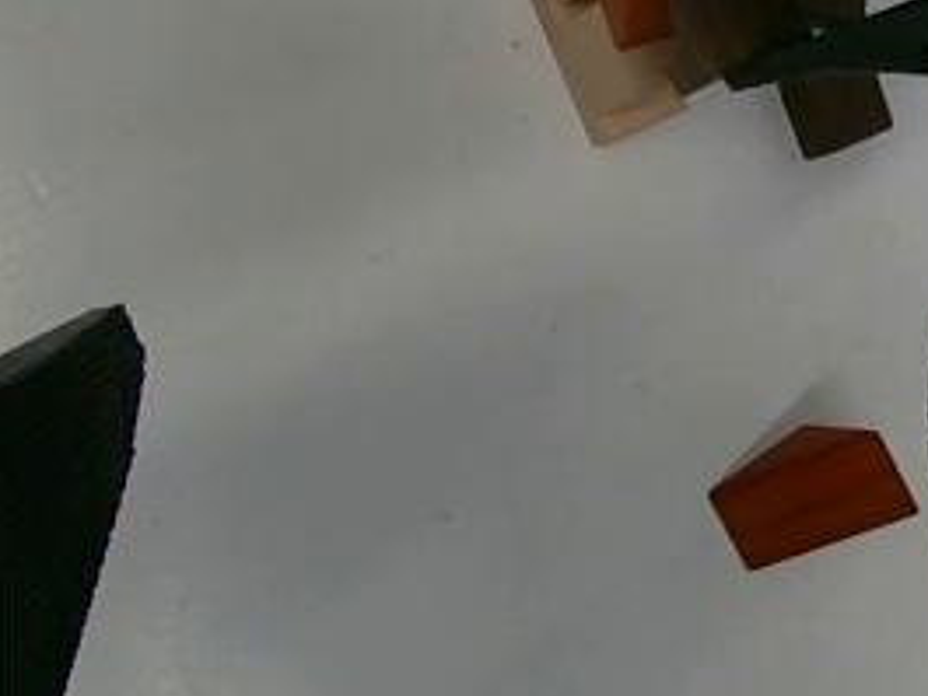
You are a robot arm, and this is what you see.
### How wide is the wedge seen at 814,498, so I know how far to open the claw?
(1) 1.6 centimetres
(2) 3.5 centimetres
2

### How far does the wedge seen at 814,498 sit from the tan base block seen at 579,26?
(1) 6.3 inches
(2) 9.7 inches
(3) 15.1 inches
1

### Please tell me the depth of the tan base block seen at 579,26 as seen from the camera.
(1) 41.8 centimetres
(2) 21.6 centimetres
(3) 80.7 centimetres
1

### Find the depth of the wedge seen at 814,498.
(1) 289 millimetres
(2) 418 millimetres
2

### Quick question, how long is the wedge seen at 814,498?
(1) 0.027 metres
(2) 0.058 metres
2

